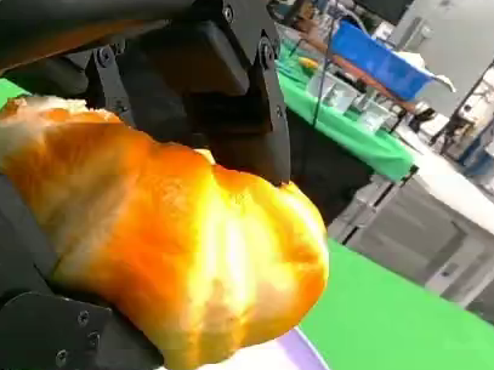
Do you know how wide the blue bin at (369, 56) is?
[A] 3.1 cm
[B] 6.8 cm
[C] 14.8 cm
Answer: [B] 6.8 cm
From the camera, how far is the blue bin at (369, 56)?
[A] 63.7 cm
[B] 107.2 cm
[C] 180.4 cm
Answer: [B] 107.2 cm
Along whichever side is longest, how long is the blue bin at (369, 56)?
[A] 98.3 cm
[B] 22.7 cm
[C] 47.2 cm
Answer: [B] 22.7 cm
